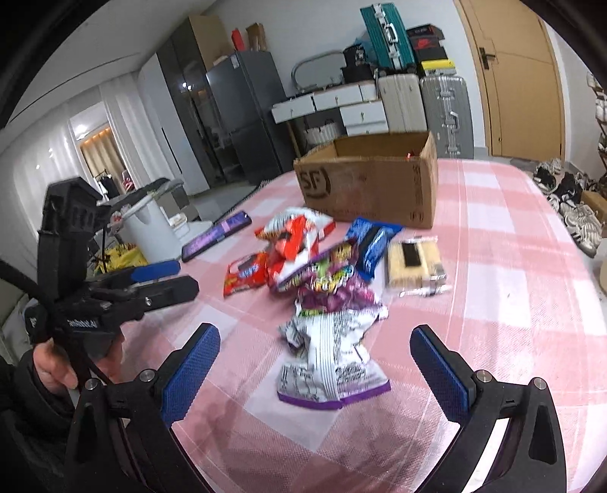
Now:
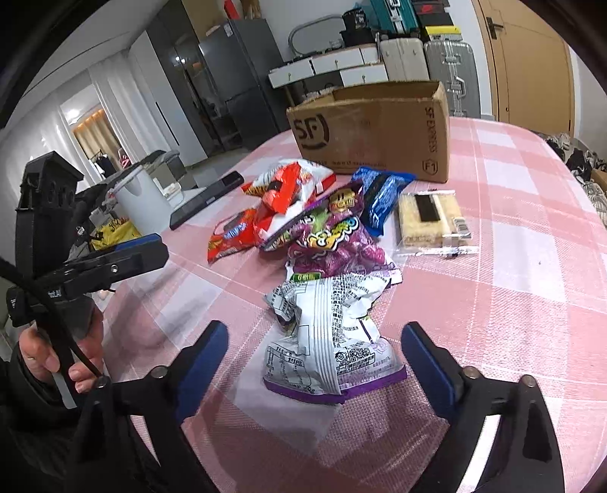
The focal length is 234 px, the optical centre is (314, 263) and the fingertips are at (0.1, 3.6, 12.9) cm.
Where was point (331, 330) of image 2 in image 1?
[332, 352]
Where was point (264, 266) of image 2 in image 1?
[275, 303]
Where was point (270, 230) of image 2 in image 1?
[282, 274]
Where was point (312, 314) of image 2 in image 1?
[318, 340]
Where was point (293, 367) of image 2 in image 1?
[303, 379]
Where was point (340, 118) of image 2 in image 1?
[340, 173]
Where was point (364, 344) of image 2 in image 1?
[356, 363]
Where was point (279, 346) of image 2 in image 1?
[292, 365]
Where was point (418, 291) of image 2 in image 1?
[400, 323]
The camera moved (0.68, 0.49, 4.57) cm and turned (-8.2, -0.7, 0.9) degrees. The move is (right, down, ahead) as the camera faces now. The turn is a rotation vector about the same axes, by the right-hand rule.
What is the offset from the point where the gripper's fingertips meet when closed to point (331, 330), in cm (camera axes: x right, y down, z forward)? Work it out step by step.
In image 1: (332, 352)
Lens distortion: too large to triangulate
Depth by eye ≈ 11.2 cm
Right of the camera = (x − centre x) × depth ÷ focal length = (331 − 314) × 11.2 ÷ 234 = 0.8 cm
Down from the camera = (y − centre y) × depth ÷ focal length = (330 − 263) × 11.2 ÷ 234 = 3.2 cm
Offset = (right, down, depth) − fingertips = (0.8, 3.2, 11.2) − (0.1, 3.6, 12.9) = (0.7, -0.4, -1.7) cm
Would closing now pinch that exact spot? yes
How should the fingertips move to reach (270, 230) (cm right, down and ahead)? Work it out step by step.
In image 1: (282, 274)
Lens distortion: small
Corrected for the turn = (282, 274) rotated by (8.2, 0.7, -0.9) degrees = (285, 241)
Shift in x = 285 − 270 = 15 px
Pixels from centre = 285 − 314 = -29 px
Depth = (focal length × move right − pixels from centre × move ahead) ÷ shift = (234 × 0.68 − (-29) × 4.57) ÷ 15 = (159.12 − (-132.53)) ÷ 15 = 291.65 ÷ 15 = 19.4 cm
Right of the camera = (x − centre x) × depth ÷ focal length = (270 − 314) × 19.4 ÷ 234 = -3.6 cm
Down from the camera = (y − centre y) × depth ÷ focal length = (230 − 263) × 19.4 ÷ 234 = -2.7 cm
Offset = (right, down, depth) − fingertips = (-3.6, -2.7, 19.4) − (0.1, 3.6, 12.9) = (-3.7, -6.3, 6.5) cm
Would closing now pinch that exact spot? no
